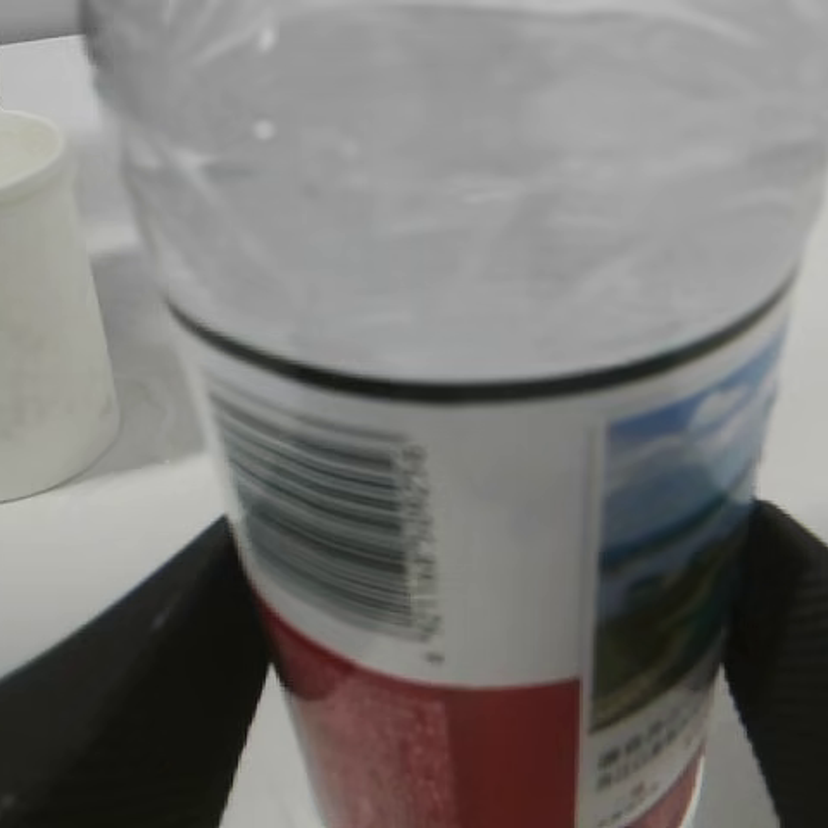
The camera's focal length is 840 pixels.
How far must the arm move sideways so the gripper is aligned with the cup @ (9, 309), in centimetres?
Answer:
Left: 11.7 cm
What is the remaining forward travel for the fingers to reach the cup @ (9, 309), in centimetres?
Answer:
Roughly 10.2 cm
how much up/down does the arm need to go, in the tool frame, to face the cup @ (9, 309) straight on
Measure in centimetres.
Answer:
Up: 0.3 cm
